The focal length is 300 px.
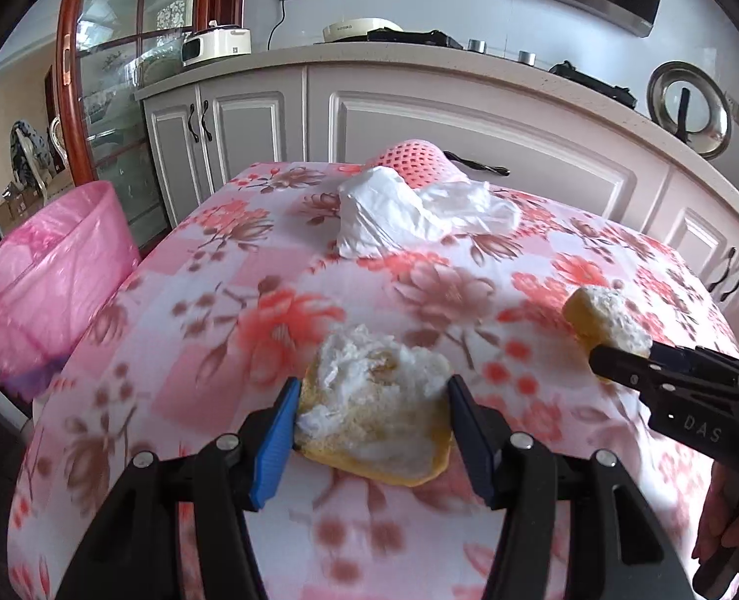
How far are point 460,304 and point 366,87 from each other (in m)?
0.50

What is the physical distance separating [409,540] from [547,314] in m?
0.19

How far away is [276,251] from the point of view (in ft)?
0.81

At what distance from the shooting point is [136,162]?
3.058 feet

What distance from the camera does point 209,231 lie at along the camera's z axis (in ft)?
0.89

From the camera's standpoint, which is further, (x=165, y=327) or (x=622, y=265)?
(x=622, y=265)

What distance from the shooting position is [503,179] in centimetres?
49.4

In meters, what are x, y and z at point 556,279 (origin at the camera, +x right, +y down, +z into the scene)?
(0.171, -0.020, 0.241)

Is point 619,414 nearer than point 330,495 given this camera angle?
No

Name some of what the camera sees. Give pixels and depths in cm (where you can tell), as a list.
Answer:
- pink-lined trash bin (55, 269)
- floral tablecloth (218, 299): 20.3 cm
- crumpled white plastic bag (405, 210): 21.2 cm

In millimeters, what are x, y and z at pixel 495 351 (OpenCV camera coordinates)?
(80, 32, 181)

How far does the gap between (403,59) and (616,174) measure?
426 millimetres

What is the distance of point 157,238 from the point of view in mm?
1173

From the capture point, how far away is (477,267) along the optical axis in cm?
24.4

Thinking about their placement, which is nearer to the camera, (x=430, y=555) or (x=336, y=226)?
(x=430, y=555)

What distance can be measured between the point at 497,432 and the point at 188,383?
16.2 centimetres

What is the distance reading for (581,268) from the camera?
0.26 m

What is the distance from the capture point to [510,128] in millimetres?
429
